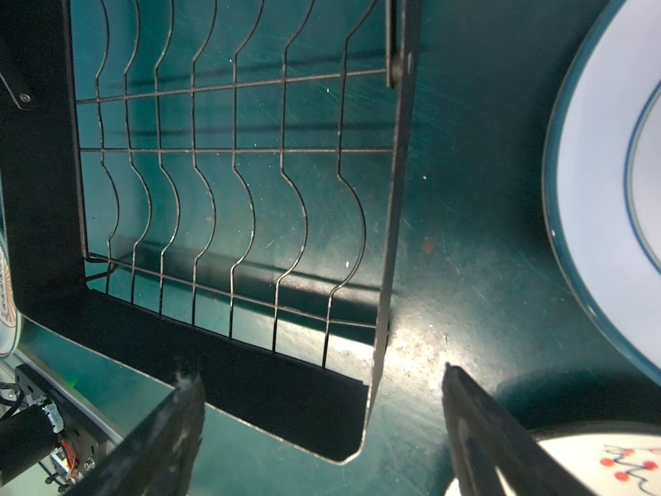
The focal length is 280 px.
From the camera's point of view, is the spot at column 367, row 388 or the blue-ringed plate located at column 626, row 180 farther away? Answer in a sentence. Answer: Seen from the camera, of the blue-ringed plate located at column 626, row 180 and the spot at column 367, row 388 the further one is the spot at column 367, row 388.
